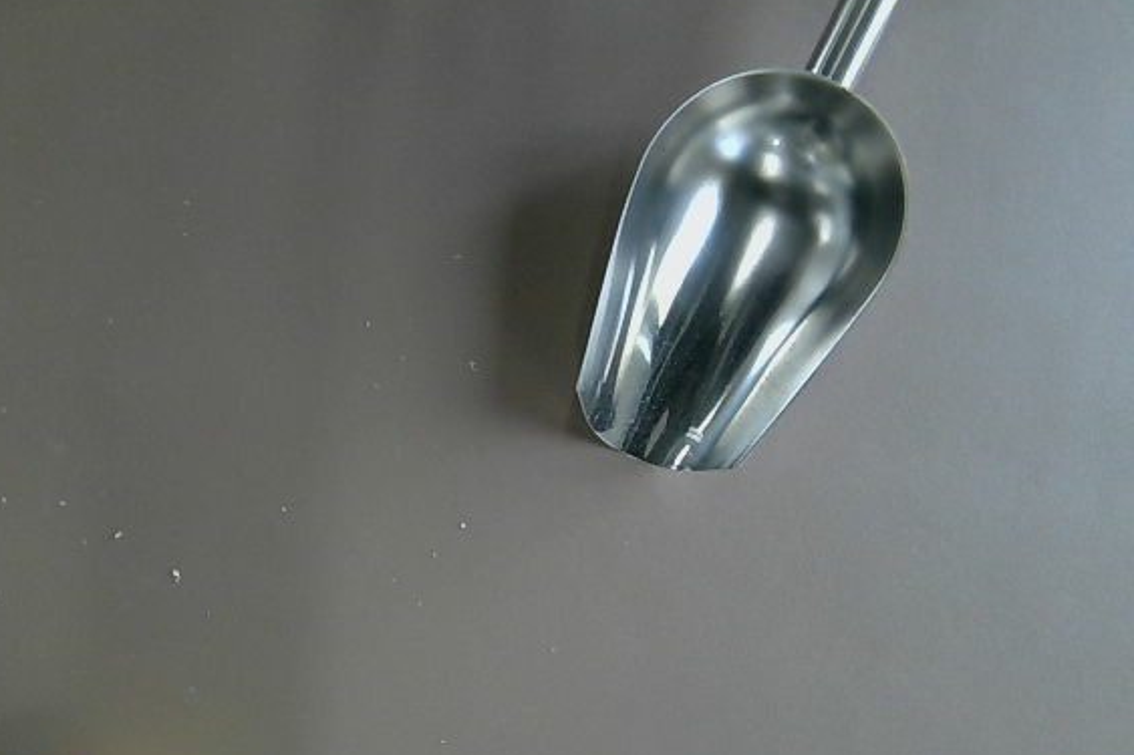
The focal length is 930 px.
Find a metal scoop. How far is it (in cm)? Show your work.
Location: (760, 224)
Opposite edges: (680, 468), (828, 25)
Size in the image = √((828 - 680)² + (468 - 25)²) = 467 px
Actual size ≈ 16.5 cm
Distance = focal length · actual size / size in the image = 930 · 16.5 / 467 = 32.9 cm
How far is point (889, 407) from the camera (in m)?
0.37
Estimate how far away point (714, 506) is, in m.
0.37
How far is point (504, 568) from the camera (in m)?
0.37
